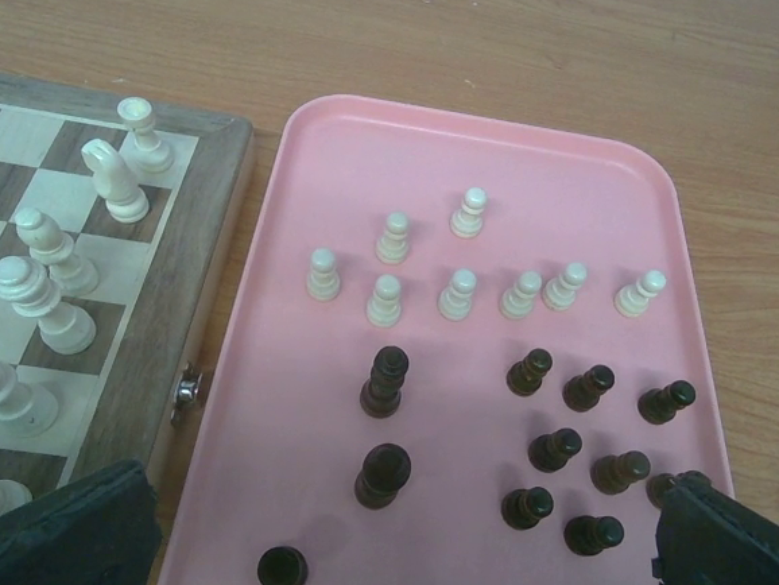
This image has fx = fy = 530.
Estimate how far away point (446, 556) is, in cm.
20.5
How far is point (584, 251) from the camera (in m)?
0.283
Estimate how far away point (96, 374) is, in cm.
19.8
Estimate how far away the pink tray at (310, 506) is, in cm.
22.7
